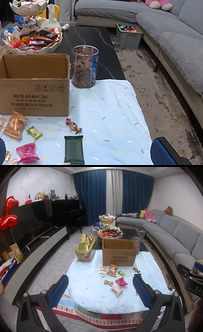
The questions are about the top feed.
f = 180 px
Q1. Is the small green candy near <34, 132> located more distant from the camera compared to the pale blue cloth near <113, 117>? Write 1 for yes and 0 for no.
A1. 0

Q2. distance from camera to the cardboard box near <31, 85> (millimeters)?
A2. Depth: 465mm.

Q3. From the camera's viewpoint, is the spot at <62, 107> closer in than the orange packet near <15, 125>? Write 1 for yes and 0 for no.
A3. 0

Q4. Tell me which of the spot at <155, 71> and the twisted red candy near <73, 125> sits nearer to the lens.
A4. The twisted red candy near <73, 125> sits closer.

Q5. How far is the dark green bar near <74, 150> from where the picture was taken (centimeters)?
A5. It's 45.4cm away.

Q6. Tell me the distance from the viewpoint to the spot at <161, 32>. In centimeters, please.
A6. Roughly 146.2cm from the viewpoint.

